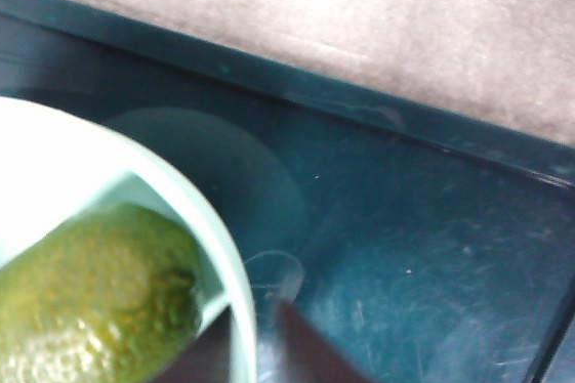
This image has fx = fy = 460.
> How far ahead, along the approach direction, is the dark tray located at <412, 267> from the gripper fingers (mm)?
19
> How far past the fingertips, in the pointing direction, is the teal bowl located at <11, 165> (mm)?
28
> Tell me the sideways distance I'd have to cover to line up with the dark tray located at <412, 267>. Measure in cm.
4.6 to the right
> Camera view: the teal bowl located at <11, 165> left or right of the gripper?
left
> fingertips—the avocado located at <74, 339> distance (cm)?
4.6
